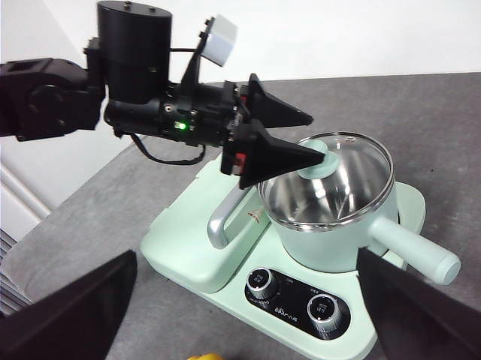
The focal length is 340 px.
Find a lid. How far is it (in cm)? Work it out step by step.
Position in the image: (370, 168)
Edges: (262, 201), (391, 160)
Size in pixels = sqrt((391 - 262)**2 + (201 - 160)**2) = 135 px
Real size ~ 15.3 cm
Depth = focal length * real size / size in pixels = 340 * 15.3 / 135 = 38.5 cm
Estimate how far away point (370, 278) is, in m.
0.108
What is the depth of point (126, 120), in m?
0.319
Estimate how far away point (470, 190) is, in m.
0.477
